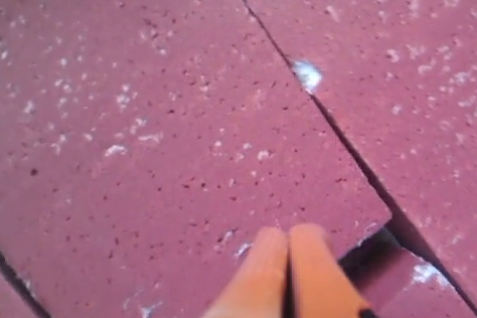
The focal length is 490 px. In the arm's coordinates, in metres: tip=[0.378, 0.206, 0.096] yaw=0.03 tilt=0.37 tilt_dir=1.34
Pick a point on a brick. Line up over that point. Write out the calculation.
Brick: at (148, 132)
Spot straight below the gripper: (272, 217)
Offset right in the picture ≈ -0.045 m
Offset up in the picture ≈ 0.030 m
Picture right, in the arm's axes = (cos(yaw), sin(yaw)) = (cos(0.03), sin(0.03)) = (1.000, 0.030)
Picture up, in the arm's axes = (-sin(yaw), cos(yaw)) = (-0.030, 1.000)
Move = offset right · picture right + offset up · picture up = -0.045 · (1.000, 0.030) + 0.030 · (-0.030, 1.000) = (-0.046, 0.029) m
Target = tip + move = (0.378, 0.206) + (-0.046, 0.029) = (0.332, 0.235) m
Length of the move = √((-0.046)² + 0.029²) = 0.054 m
Already lined up (within 0.02 m)? 0.054 ≥ 0.02, so no
